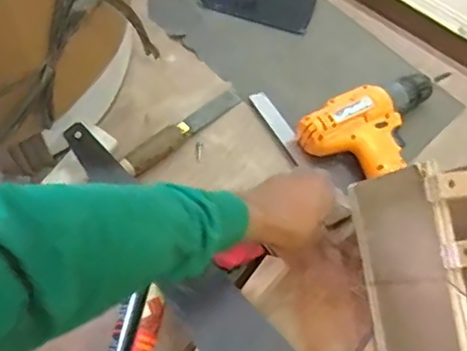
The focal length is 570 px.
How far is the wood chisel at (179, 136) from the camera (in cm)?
71.9
